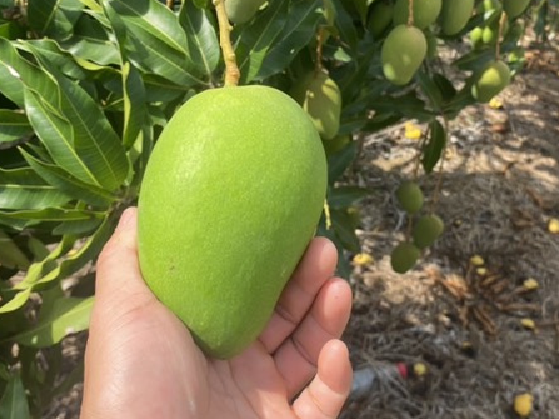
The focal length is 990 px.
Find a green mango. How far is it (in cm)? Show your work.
Position in the image: (230, 210)
Opposite edges: (203, 348), (255, 85)
Size in pixels = √((255 - 203)² + (348 - 85)²) = 268 px
Real size ≈ 11.8 cm
Depth = focal length × real size / size in pixels = 990 × 11.8 / 268 = 43.6 cm
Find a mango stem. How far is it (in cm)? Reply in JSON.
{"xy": [221, 23], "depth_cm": 45.2}
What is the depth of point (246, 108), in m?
0.437
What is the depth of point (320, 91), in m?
0.568
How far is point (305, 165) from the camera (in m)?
0.443
